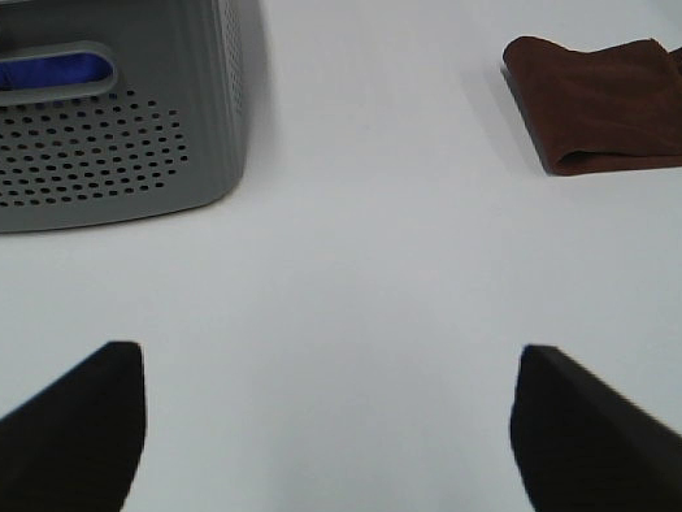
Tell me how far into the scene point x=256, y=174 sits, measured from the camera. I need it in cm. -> 50.0
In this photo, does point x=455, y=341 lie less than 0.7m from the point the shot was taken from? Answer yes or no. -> yes
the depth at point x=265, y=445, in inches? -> 14.6
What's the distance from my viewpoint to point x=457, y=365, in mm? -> 401
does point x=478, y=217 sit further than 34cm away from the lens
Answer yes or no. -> yes
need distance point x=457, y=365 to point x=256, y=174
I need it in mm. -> 215
